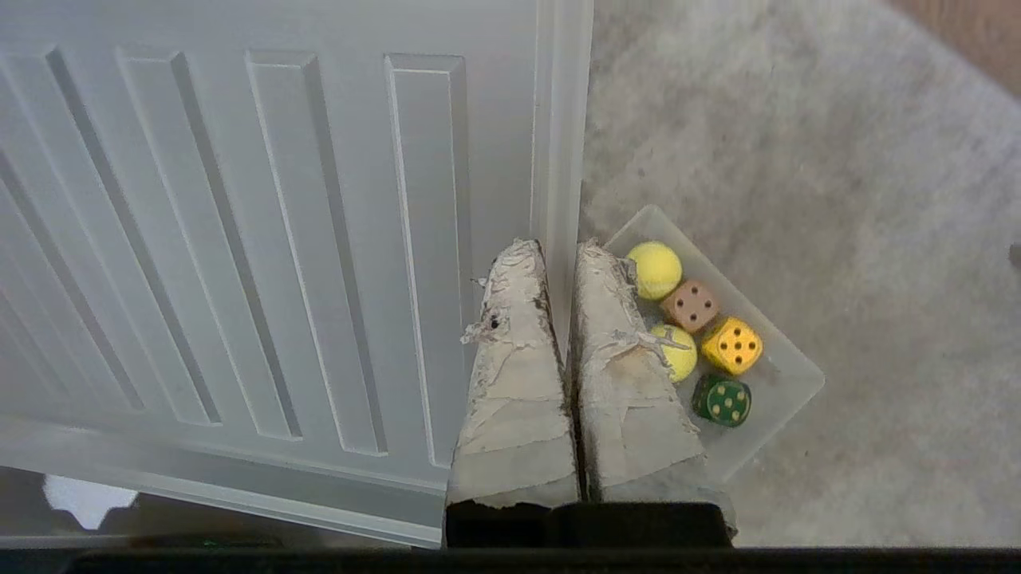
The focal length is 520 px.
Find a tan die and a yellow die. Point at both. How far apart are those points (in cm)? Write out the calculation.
Tan die: pixel (689, 306), depth ≈ 57.4 cm
Yellow die: pixel (732, 345), depth ≈ 56.6 cm
Gap in the image plane ≈ 6.2 cm
Depth gap = 57.4 - 56.6 = 0.8 cm
Straight-line distance = √(gap in the image plane² + depth gap²) = √(6.2² + 0.8²) = 6.3 cm
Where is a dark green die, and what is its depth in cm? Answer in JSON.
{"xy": [722, 399], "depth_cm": 56.1}
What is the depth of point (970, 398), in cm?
60.4
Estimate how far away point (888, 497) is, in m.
0.598
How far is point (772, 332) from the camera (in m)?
0.554
